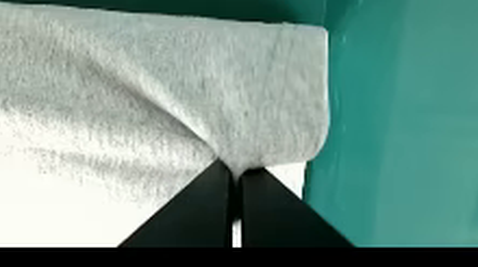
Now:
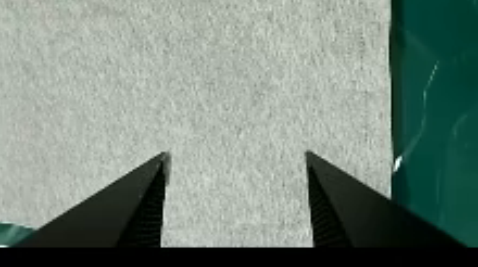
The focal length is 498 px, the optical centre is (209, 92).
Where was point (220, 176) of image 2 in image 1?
hidden
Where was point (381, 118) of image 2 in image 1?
hidden
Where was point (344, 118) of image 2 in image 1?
hidden
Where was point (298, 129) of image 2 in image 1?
hidden
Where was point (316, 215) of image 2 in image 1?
on the gripper
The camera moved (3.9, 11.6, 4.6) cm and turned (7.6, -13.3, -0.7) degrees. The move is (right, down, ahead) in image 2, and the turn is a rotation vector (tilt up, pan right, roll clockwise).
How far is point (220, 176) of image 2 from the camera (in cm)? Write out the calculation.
Same point in image 1: hidden, so can't triangulate
Depth by eye ≈ 35.5 cm
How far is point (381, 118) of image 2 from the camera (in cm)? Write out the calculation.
Same point in image 1: hidden, so can't triangulate
Depth by eye ≈ 30.0 cm
